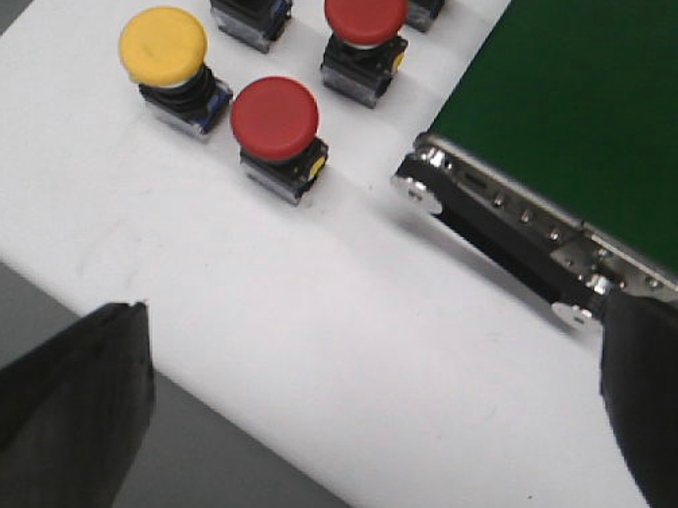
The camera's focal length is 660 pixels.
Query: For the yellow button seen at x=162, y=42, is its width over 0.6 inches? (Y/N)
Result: Y.
